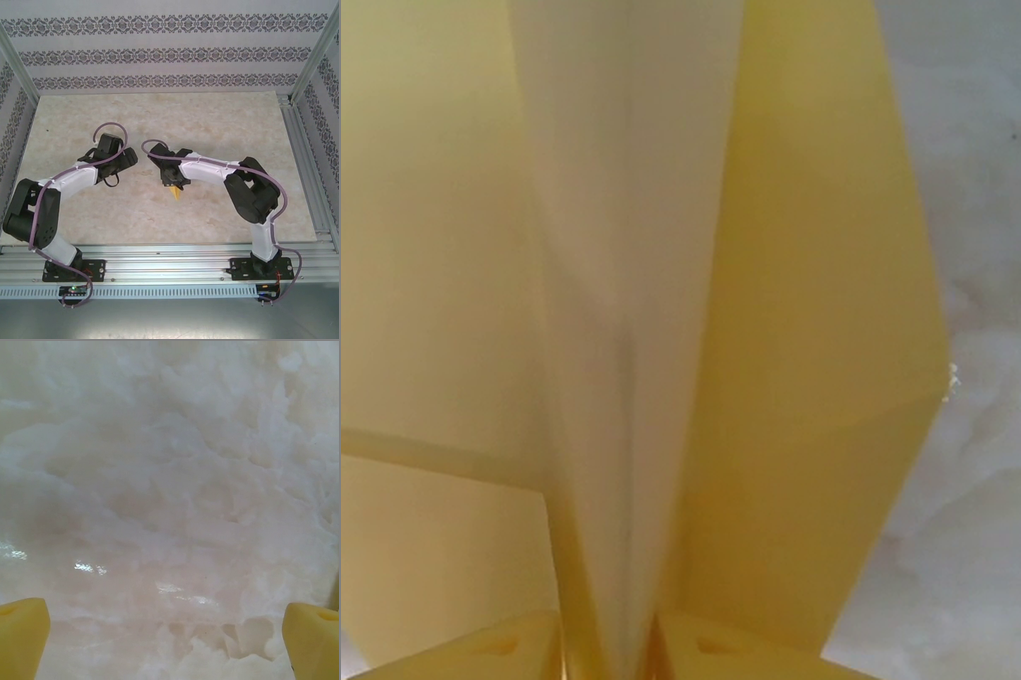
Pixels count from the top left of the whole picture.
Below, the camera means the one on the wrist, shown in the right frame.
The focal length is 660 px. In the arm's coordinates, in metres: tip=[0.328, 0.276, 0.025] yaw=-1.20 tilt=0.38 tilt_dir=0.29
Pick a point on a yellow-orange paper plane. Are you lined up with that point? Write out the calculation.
Yellow-orange paper plane: at (622, 319)
Where the gripper would land: (608, 626)
Error right in the picture ≈ 0.003 m
Error up in the picture ≈ 0.046 m
Picture right, in the arm's axes = (cos(yaw), sin(yaw)) = (cos(-1.20), sin(-1.20)) = (0.362, -0.932)
Picture up, in the arm's axes = (-sin(yaw), cos(yaw)) = (0.932, 0.362)
Move = error right × picture right + error up × picture up = 0.003 × (0.362, -0.932) + 0.046 × (0.932, 0.362) = (0.044, 0.014) m
Goal = tip + move = (0.328, 0.276) + (0.044, 0.014) = (0.372, 0.290) m
Distance to move = √(0.044² + 0.014²) = 0.046 m
Lined up (within 0.02 m)? 0.046 ≥ 0.02, so no
